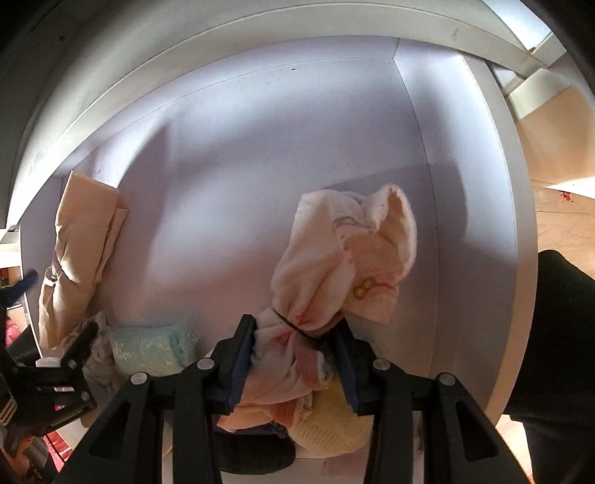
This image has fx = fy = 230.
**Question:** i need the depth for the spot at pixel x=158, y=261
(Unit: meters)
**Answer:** The range from the camera to the spot at pixel x=158, y=261 is 0.159m.

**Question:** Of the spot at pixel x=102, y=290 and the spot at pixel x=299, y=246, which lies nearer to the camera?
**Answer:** Between the spot at pixel x=102, y=290 and the spot at pixel x=299, y=246, the one that comes first in depth is the spot at pixel x=299, y=246.

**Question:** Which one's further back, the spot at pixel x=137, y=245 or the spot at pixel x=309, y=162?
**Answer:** Given the spot at pixel x=137, y=245 and the spot at pixel x=309, y=162, the farther one from the lens is the spot at pixel x=137, y=245.

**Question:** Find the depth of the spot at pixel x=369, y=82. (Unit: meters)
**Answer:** The z-distance from the camera to the spot at pixel x=369, y=82 is 0.119m.

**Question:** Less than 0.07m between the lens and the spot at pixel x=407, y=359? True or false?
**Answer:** False

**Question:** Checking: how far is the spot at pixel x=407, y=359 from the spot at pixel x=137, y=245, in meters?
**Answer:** The distance from the spot at pixel x=407, y=359 to the spot at pixel x=137, y=245 is 0.224m.

